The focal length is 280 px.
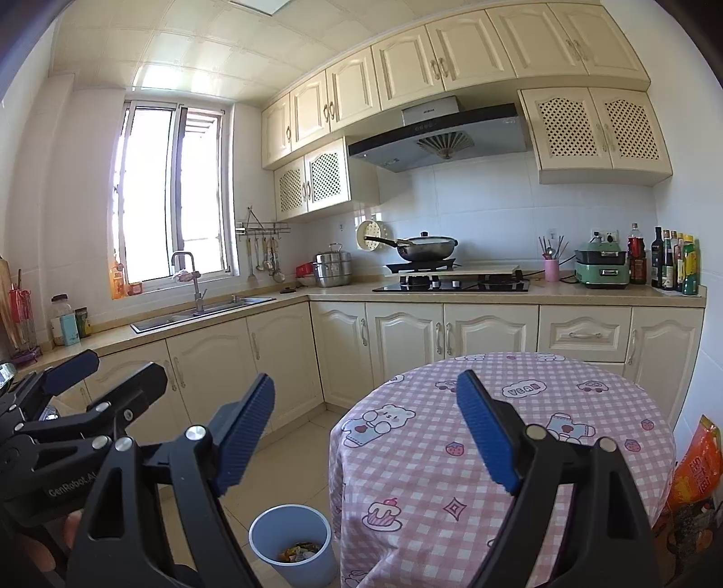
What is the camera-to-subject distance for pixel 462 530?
0.193 meters

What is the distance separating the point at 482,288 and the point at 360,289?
2.204ft

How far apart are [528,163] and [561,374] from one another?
1.292 meters

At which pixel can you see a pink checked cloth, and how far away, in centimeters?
(426,461), 31.2 centimeters

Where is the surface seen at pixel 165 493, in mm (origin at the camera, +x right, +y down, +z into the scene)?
(-916, 875, 807)

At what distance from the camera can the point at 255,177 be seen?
6.031ft

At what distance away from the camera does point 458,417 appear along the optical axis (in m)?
0.404

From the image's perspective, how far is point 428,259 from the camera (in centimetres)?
136.7

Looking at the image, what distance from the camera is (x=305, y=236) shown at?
2.231m

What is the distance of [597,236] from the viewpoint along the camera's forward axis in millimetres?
1037

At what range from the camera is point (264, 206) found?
1918 millimetres

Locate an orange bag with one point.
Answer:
(692, 466)

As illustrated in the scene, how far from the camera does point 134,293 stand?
3.967 feet

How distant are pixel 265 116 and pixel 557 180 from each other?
2104 mm

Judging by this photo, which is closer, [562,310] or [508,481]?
[508,481]

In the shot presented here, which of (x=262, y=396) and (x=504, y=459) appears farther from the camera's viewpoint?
(x=262, y=396)

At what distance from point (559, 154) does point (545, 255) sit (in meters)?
0.518

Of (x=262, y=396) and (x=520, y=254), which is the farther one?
(x=520, y=254)

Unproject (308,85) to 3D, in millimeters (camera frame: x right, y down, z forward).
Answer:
(-382, -1493, 1466)
